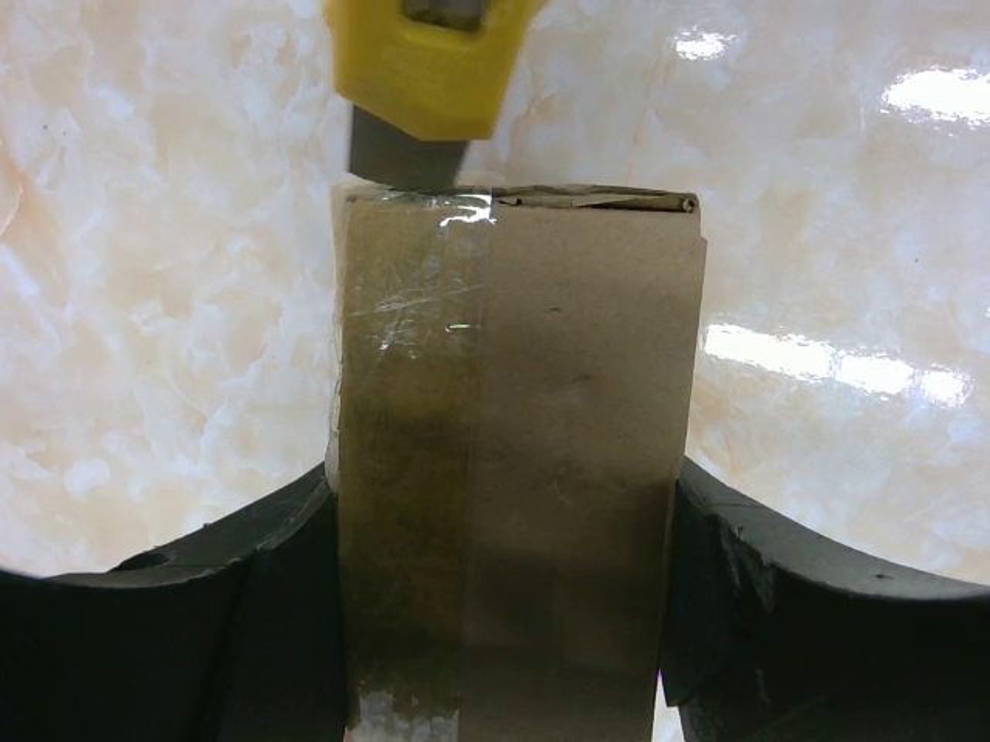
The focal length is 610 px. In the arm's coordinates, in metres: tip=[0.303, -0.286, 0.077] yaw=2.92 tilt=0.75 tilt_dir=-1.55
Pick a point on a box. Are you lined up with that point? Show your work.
Box: pixel (517, 331)
Spot straight below the gripper: (506, 449)
Gap right in the picture ≈ 0.012 m
Gap up in the picture ≈ 0.032 m
Picture right, in the arm's axes = (cos(yaw), sin(yaw)) = (cos(2.92), sin(2.92)) = (-0.976, 0.220)
Picture up, in the arm's axes = (-sin(yaw), cos(yaw)) = (-0.220, -0.976)
Move = gap right × picture right + gap up × picture up = 0.012 × (-0.976, 0.220) + 0.032 × (-0.220, -0.976) = (-0.019, -0.029) m
New position = tip + move = (0.303, -0.286) + (-0.019, -0.029) = (0.284, -0.315) m
Distance to move = √((-0.019)² + (-0.029)²) = 0.035 m
Lined up (within 0.02 m)? 0.035 ≥ 0.02, so no
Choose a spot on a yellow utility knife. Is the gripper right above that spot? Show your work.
Yellow utility knife: pixel (424, 68)
Spot straight below the gripper: (506, 449)
Gap right in the picture ≈ 0.008 m (measured parallel to the ground, though from here the point appears left of the landing spot)
Gap up in the picture ≈ 0.065 m
Picture right, in the arm's axes = (cos(yaw), sin(yaw)) = (cos(2.92), sin(2.92)) = (-0.976, 0.220)
Picture up, in the arm's axes = (-sin(yaw), cos(yaw)) = (-0.220, -0.976)
Move = gap right × picture right + gap up × picture up = 0.008 × (-0.976, 0.220) + 0.065 × (-0.220, -0.976) = (-0.022, -0.062) m
New position = tip + move = (0.303, -0.286) + (-0.022, -0.062) = (0.281, -0.348) m
Distance to move = √((-0.022)² + (-0.062)²) = 0.066 m
Lined up (within 0.02 m)? 0.066 ≥ 0.02, so no
